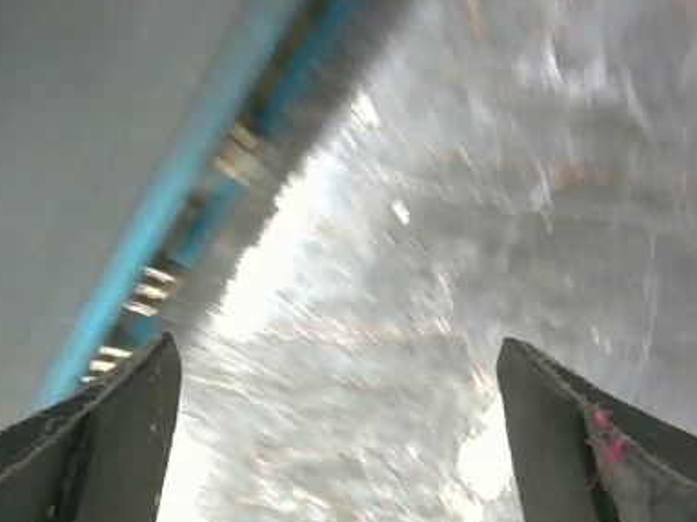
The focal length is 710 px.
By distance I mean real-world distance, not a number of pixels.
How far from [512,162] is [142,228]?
0.311ft

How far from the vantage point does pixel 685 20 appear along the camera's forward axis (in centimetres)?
16.4

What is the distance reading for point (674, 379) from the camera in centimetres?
18.6

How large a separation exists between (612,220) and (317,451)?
0.376 ft

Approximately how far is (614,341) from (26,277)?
15.6cm

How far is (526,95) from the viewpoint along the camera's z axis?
0.590ft

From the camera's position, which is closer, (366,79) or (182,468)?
(366,79)

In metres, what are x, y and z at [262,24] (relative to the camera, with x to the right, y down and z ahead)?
(-0.018, -0.050, 0.150)

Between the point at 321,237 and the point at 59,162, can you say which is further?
the point at 321,237

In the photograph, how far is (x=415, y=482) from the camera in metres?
0.22

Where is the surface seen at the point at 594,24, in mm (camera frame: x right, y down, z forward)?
(59, -57, 171)

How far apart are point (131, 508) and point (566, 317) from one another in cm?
12.2

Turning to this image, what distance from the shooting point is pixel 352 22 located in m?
0.19

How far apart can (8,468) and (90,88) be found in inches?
4.26

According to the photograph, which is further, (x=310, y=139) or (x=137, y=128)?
(x=310, y=139)

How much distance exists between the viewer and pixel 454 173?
19.1 centimetres

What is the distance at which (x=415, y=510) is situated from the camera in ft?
0.72

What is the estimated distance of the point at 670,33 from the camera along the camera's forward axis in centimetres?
16.6

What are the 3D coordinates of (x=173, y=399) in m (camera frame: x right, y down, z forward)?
(-0.036, 0.028, 0.146)

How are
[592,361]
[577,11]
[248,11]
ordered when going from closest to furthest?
[248,11] < [577,11] < [592,361]

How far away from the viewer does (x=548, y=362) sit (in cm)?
12.7

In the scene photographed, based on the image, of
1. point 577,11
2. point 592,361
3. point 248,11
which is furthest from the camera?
point 592,361

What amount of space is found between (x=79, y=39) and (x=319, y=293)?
0.311 feet
